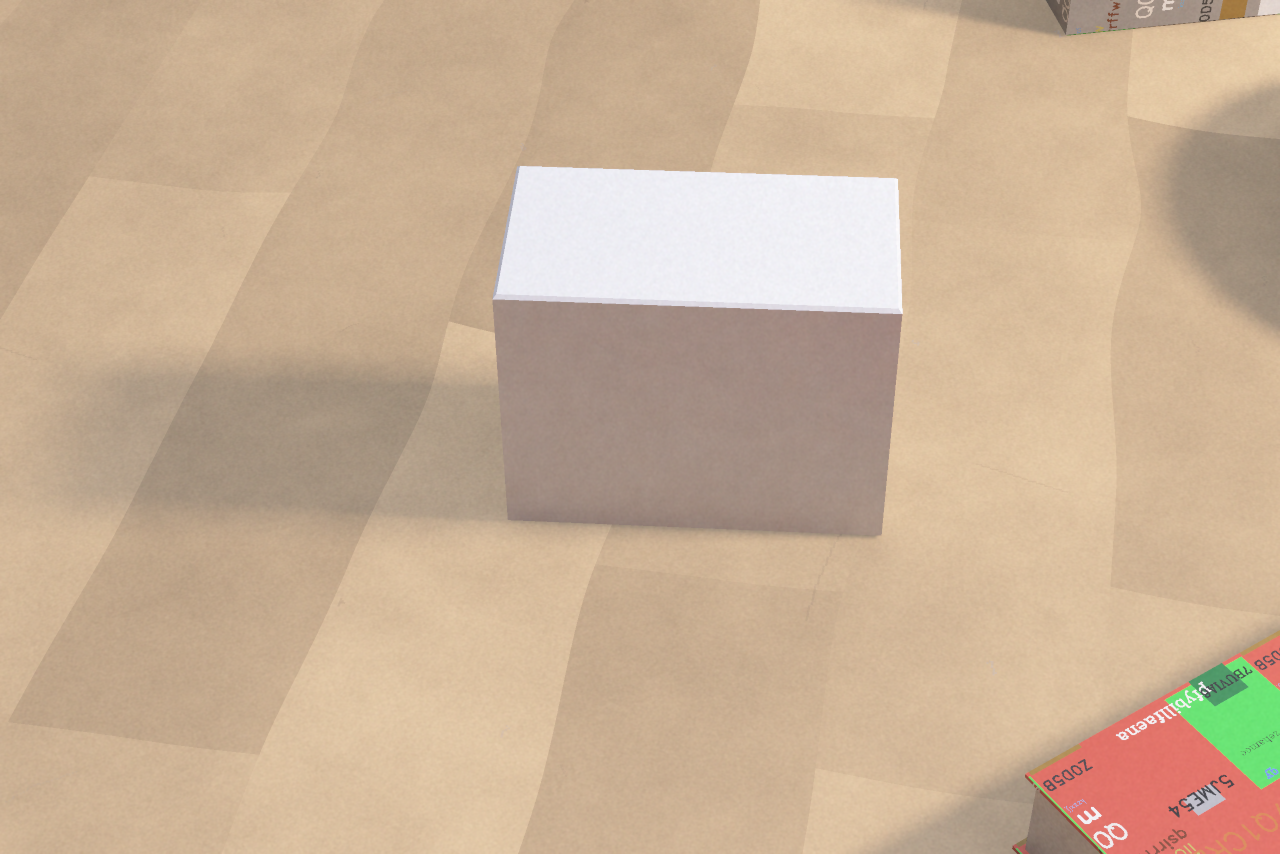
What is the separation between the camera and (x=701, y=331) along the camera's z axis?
1.503ft

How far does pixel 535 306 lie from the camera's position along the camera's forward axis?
17.97 inches

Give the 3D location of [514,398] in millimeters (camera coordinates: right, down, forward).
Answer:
(-27, -6, 474)

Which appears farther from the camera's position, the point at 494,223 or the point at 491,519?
the point at 494,223

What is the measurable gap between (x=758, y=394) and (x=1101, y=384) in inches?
4.31

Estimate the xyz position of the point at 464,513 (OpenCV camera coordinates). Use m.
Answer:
(-0.041, 0.020, 0.503)

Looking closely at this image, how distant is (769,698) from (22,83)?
1.033ft

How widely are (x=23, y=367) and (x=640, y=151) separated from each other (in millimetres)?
179

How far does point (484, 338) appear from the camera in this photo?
549 mm

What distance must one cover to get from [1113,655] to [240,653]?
7.43 inches

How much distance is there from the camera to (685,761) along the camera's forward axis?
0.449 m

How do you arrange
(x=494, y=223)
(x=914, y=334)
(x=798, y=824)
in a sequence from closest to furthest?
(x=798, y=824) < (x=914, y=334) < (x=494, y=223)

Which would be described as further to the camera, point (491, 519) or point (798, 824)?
point (491, 519)

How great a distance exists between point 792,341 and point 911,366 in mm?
89

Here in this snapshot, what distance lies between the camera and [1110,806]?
0.410 m

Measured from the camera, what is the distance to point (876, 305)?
1.483ft

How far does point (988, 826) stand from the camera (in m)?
0.436

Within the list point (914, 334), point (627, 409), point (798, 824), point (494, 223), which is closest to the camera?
point (798, 824)

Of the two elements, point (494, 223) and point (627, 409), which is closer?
point (627, 409)

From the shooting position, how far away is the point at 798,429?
1.558ft

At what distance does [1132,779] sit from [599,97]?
289 mm

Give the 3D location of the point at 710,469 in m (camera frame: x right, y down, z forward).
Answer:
(0.016, 0.009, 0.485)

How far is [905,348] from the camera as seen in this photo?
0.545m
